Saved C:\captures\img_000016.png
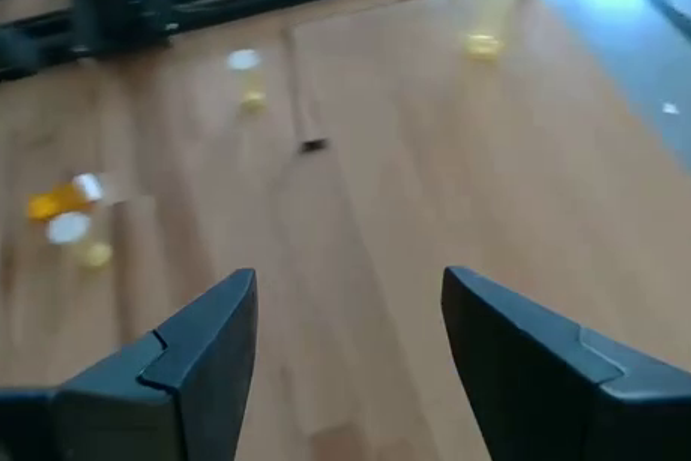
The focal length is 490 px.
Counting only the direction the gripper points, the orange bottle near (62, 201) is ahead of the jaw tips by 33.6 centimeters.
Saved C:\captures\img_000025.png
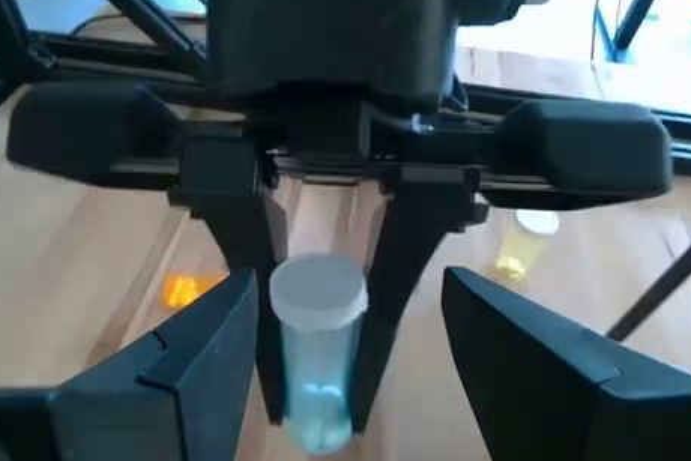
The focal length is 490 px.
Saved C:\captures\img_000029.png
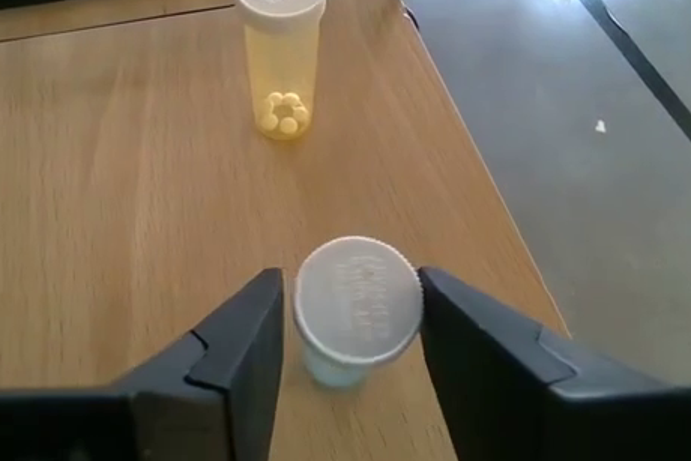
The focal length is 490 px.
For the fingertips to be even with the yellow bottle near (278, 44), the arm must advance 5.7 centimeters.
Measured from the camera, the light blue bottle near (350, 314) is 9.3 centimeters away.
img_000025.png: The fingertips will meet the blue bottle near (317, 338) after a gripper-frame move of 0.9 centimeters left, 2.5 centimeters down and 1.6 centimeters forward.
